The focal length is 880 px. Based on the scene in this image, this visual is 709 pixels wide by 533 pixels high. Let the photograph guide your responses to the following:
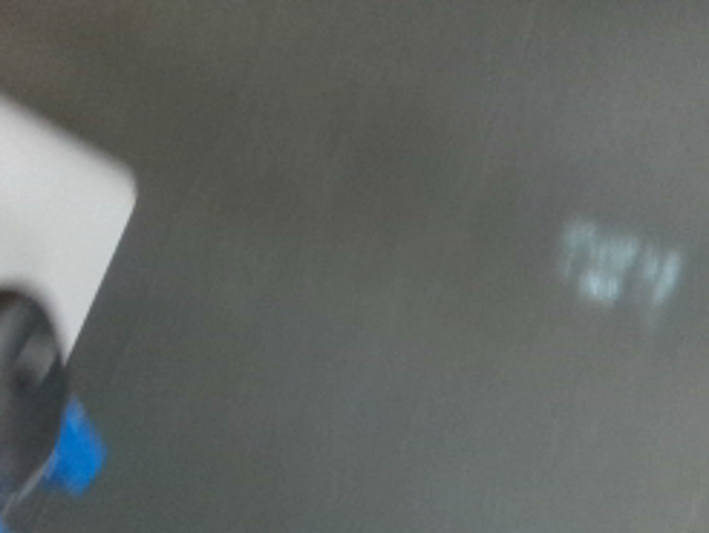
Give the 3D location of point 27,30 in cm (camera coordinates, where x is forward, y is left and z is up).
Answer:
(53.3, 19.3, 13.9)

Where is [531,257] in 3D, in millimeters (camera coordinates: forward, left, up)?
(446, -90, 4)

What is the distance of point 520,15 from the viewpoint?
0.470m

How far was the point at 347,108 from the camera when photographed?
18.96 inches

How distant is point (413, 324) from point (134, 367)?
155mm

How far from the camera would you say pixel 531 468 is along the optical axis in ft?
1.412

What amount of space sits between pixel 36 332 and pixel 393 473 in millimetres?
295

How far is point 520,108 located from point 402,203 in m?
0.079

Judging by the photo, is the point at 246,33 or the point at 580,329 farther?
the point at 246,33

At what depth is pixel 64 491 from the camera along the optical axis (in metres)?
0.472

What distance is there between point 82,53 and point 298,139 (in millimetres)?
144

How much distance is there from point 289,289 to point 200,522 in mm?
129

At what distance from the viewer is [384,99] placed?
18.81 inches

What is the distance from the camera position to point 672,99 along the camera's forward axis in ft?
1.458

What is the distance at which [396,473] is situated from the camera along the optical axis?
444mm

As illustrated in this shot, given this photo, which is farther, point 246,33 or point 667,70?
point 246,33

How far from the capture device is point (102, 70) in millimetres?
517

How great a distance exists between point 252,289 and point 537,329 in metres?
0.152

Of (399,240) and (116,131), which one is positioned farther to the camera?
(116,131)

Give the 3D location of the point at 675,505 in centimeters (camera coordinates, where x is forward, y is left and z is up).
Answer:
(41.2, -15.2, -11.3)

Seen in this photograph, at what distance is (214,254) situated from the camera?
1.578 feet
